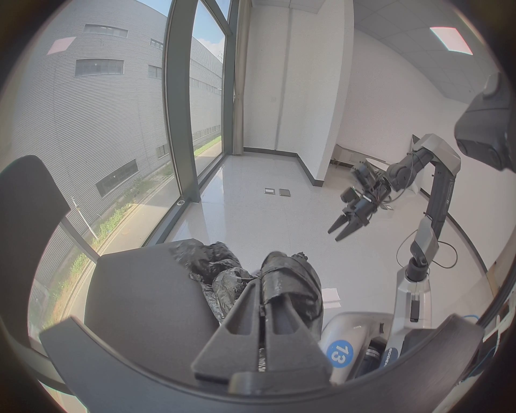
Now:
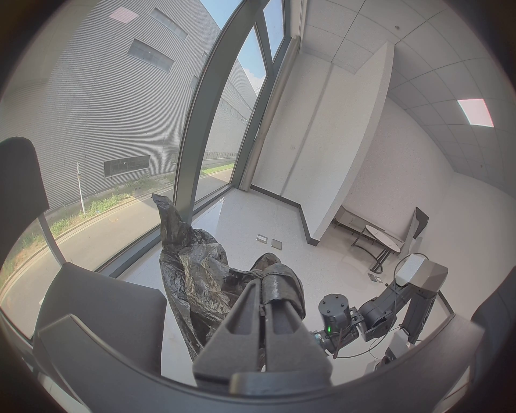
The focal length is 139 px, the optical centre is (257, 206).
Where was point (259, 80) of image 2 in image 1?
[218, 44]
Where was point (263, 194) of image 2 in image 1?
[258, 153]
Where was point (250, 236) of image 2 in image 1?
[258, 192]
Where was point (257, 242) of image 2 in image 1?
[266, 195]
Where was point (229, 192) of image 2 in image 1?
[225, 160]
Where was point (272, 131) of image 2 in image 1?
[248, 89]
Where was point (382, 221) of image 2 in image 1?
[381, 152]
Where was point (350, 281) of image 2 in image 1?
hidden
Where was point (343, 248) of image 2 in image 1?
[349, 185]
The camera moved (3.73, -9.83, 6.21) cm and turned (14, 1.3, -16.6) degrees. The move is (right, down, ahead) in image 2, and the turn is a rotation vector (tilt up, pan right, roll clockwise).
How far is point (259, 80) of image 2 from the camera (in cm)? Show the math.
Same point in image 1: (218, 44)
Lens distortion: too large to triangulate
Depth ≈ 162.4 cm
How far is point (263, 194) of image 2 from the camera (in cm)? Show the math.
Same point in image 1: (258, 153)
Lens distortion: small
Without the rotation = (258, 153) rotated by (-14, -1.3, 16.6) degrees = (264, 191)
Disparity in y = 191 − 194 = -3 px, too small to triangulate
Depth ≈ 272.7 cm
